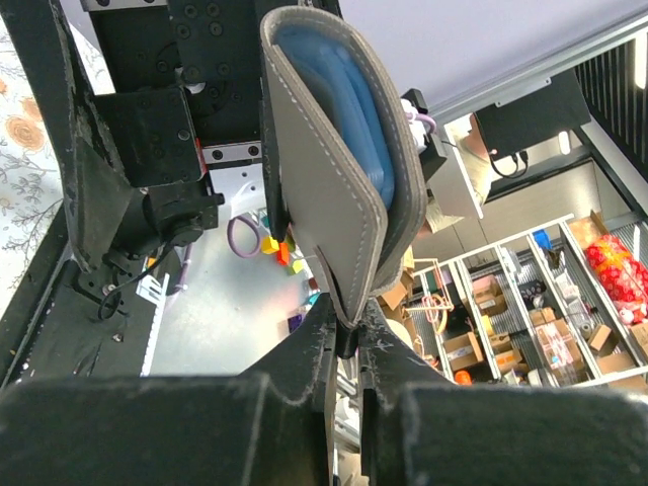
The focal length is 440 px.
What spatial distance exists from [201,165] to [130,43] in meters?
0.07

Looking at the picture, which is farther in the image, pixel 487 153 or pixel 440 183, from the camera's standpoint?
pixel 440 183

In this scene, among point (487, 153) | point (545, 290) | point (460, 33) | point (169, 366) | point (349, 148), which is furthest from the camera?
point (545, 290)

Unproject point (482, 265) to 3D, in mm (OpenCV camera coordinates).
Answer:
(1660, 239, 4442)

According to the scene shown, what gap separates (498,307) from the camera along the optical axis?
4134 millimetres

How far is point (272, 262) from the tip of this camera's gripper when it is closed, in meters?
0.75

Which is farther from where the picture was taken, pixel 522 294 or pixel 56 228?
pixel 522 294

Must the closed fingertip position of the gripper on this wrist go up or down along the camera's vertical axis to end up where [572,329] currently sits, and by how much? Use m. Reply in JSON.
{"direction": "down", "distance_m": 0.723}

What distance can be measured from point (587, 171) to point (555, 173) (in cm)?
31.2

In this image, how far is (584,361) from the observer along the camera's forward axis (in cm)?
346.7

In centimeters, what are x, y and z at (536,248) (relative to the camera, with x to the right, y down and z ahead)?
(211.0, 5.6, 417.7)

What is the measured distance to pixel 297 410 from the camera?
0.146 feet

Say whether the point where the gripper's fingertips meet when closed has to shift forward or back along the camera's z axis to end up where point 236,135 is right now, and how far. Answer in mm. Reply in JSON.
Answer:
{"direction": "forward", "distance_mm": 98}

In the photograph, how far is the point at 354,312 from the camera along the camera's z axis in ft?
0.37

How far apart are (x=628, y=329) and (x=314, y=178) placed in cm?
418.2

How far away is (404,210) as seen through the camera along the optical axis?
0.10 m

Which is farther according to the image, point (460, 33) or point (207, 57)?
point (460, 33)

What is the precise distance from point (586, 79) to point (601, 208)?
1452mm

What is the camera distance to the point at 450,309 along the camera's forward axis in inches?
164.50

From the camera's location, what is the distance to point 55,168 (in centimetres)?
51.0

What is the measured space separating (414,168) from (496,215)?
484.2cm

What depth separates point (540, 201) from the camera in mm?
4429

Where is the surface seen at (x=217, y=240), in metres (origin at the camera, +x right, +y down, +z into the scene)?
(-0.178, -0.004, 0.746)

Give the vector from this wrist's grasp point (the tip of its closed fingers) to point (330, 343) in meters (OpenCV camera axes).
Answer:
(-0.006, 0.003, -0.050)

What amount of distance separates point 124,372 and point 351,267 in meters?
0.45

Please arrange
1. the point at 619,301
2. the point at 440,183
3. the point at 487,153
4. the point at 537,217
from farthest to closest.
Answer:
the point at 537,217 → the point at 619,301 → the point at 440,183 → the point at 487,153

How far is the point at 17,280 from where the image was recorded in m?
0.42
